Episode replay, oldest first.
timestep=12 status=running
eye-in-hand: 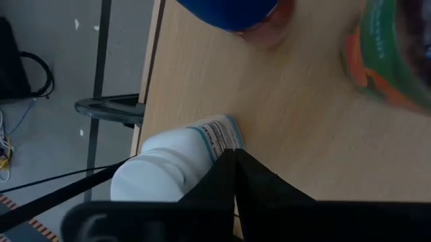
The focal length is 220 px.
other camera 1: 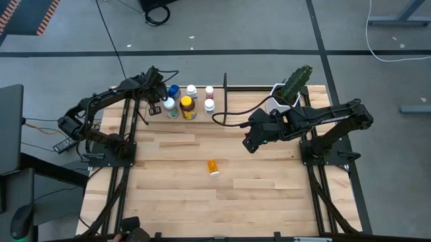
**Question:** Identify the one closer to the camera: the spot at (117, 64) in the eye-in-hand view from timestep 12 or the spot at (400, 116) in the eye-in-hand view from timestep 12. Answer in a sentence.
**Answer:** The spot at (117, 64) in the eye-in-hand view from timestep 12 and the spot at (400, 116) in the eye-in-hand view from timestep 12 differ in depth, and the closer of them is the spot at (400, 116) in the eye-in-hand view from timestep 12.

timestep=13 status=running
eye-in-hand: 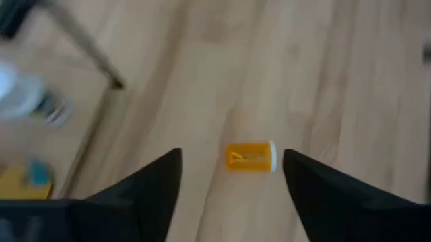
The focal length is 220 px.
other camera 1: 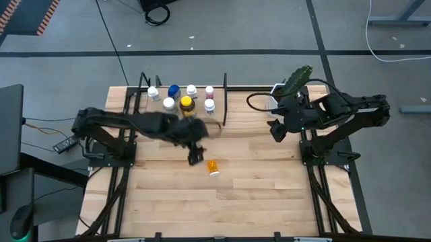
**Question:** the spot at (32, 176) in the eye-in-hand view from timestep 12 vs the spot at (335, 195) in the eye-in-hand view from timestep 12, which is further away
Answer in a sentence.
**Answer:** Looking at the spot at (32, 176) in the eye-in-hand view from timestep 12 and the spot at (335, 195) in the eye-in-hand view from timestep 12, the one further back is the spot at (32, 176) in the eye-in-hand view from timestep 12.

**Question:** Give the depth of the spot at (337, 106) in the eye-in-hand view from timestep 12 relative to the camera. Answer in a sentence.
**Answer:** The depth at the spot at (337, 106) in the eye-in-hand view from timestep 12 is 5.0in.

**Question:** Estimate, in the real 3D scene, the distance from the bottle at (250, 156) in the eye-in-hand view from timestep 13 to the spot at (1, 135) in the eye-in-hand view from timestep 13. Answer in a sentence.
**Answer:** A string stretched from the bottle at (250, 156) in the eye-in-hand view from timestep 13 to the spot at (1, 135) in the eye-in-hand view from timestep 13 would measure 13.2in.

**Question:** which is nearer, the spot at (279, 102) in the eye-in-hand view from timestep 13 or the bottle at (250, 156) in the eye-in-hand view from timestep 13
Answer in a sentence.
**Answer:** Between the spot at (279, 102) in the eye-in-hand view from timestep 13 and the bottle at (250, 156) in the eye-in-hand view from timestep 13, the one that comes first in depth is the bottle at (250, 156) in the eye-in-hand view from timestep 13.

